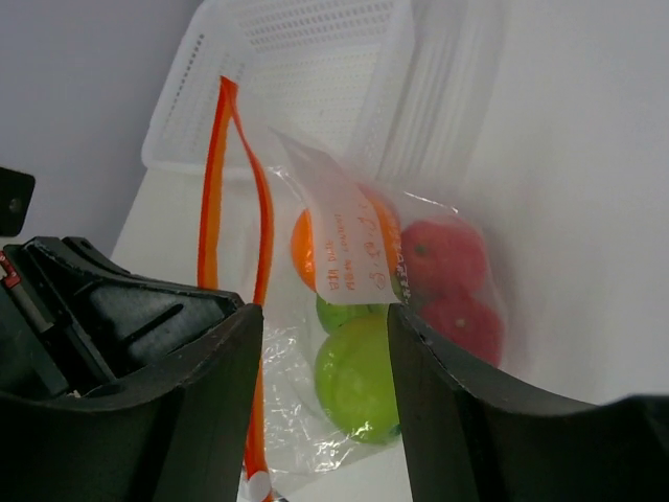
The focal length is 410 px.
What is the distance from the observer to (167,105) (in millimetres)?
561

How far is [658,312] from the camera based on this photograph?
0.298 m

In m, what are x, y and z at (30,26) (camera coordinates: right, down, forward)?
(-0.467, -0.350, 0.624)

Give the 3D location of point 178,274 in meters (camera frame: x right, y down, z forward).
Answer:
(-0.231, 0.029, 0.604)

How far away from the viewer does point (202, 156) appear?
0.610m

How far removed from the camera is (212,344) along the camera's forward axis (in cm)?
10.0

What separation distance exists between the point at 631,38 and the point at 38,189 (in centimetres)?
82.9

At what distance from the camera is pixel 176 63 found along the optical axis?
1.856 feet

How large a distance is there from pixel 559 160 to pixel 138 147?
0.732 meters

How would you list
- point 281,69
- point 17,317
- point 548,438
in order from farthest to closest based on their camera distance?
1. point 281,69
2. point 17,317
3. point 548,438

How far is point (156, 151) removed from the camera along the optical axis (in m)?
0.545

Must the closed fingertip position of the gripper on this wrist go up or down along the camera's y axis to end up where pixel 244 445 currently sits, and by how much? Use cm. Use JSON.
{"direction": "down", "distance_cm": 3.5}

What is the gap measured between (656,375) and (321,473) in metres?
0.298

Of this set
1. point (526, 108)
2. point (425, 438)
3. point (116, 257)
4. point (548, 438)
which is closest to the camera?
point (548, 438)

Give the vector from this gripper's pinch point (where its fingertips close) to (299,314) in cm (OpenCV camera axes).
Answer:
(-3.5, 4.6, 30.8)

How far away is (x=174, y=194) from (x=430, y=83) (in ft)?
1.423

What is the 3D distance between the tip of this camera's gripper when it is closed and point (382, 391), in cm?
12.3

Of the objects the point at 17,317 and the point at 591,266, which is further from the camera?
the point at 591,266

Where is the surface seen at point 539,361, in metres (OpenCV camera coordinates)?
(0.167, 0.086, 0.329)

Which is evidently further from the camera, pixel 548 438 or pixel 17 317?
pixel 17 317

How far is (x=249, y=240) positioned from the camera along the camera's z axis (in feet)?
1.785

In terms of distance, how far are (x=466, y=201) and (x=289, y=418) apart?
289 mm

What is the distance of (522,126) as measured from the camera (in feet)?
1.284

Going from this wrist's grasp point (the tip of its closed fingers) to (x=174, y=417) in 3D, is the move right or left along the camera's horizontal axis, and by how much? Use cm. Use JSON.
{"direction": "left", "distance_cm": 2.2}

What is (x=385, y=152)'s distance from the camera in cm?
46.6

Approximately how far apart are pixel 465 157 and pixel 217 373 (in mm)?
381

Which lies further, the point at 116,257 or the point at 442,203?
the point at 116,257
